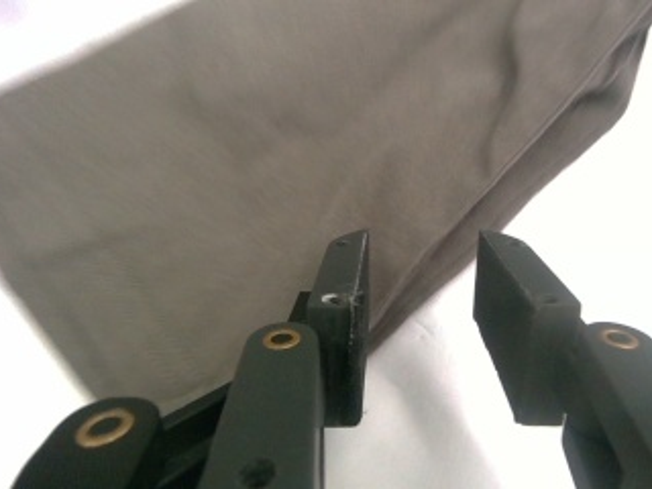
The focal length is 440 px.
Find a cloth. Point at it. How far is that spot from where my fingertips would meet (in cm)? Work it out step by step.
Where the fingertips would meet: at (419, 269), depth ≈ 11.2 cm
Cloth: at (276, 125), depth ≈ 16.8 cm
Forward = object depth - fingertip depth = 16.8 - 11.2 = 5.6 cm
Right of the fingertips ≈ -5.0 cm
Down from the fingertips ≈ -5.1 cm
Straight-line distance = √(forward² + right² + down²) = √(5.6² + (-5.0)² + (-5.1)²) = 9.1 cm
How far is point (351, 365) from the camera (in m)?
0.076
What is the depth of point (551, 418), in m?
0.076
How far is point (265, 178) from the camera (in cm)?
16.0
